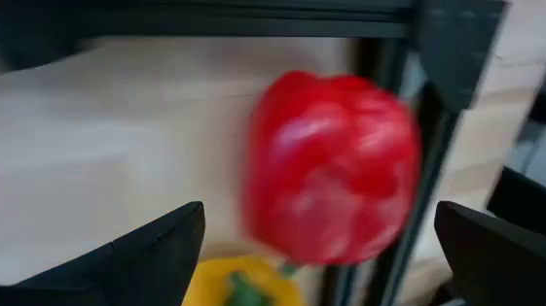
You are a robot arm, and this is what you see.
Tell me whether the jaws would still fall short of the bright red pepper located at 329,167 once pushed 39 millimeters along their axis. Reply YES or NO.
NO
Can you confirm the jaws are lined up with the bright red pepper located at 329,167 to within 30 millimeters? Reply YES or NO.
YES
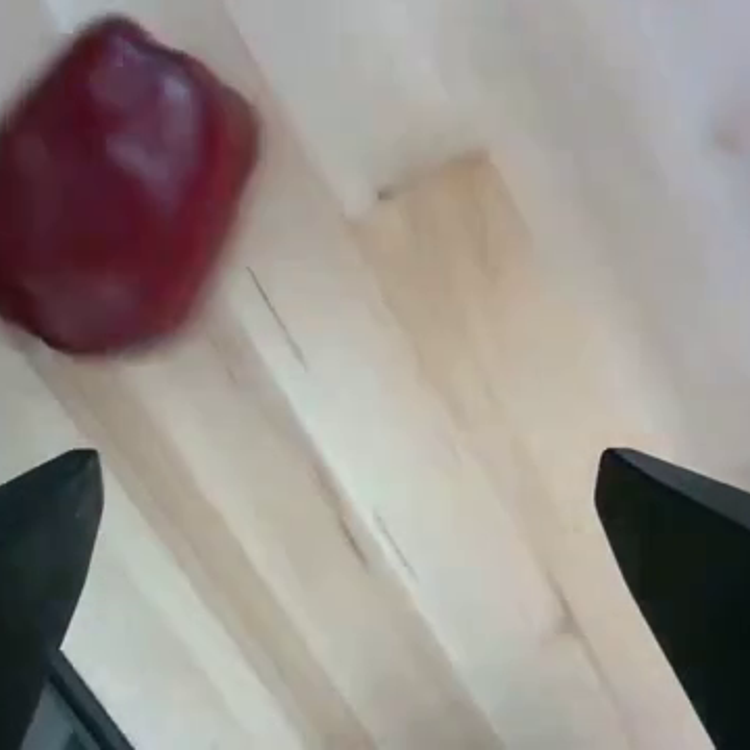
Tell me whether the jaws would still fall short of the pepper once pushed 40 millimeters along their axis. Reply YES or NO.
YES
